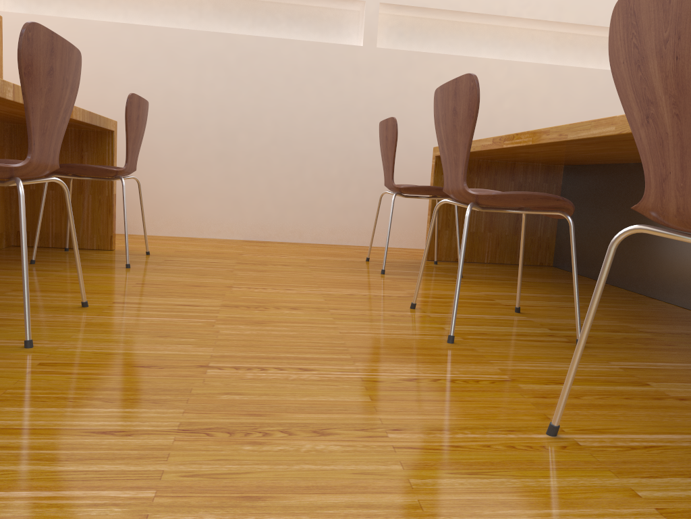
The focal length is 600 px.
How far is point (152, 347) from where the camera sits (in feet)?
4.43

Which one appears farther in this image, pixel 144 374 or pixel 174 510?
pixel 144 374

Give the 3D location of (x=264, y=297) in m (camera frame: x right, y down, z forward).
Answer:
(-0.27, 0.13, 1.98)

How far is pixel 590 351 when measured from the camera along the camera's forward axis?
61.3 inches

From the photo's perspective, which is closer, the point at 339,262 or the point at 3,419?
the point at 3,419

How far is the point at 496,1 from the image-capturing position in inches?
145

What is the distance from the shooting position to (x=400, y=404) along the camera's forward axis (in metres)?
1.10

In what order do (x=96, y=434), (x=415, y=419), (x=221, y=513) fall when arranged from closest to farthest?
(x=221, y=513)
(x=96, y=434)
(x=415, y=419)

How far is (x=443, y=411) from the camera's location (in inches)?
42.2

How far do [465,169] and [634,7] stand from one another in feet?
2.60

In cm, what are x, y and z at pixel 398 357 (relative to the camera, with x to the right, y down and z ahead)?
(12, 23, 139)

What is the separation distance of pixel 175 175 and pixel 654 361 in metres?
2.83

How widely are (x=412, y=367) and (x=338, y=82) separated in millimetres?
2644

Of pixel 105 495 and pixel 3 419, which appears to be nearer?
pixel 105 495

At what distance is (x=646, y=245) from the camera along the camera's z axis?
99.5 inches

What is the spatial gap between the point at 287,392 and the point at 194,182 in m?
2.69

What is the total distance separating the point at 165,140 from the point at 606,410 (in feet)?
9.93

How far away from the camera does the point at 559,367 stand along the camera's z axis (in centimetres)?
140

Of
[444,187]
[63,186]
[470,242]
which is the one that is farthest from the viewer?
[470,242]

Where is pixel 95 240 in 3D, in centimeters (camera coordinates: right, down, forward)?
(-118, -9, 282)

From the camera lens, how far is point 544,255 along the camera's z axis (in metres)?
3.32

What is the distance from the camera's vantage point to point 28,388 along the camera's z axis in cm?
106

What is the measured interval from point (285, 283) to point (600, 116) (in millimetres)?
2662
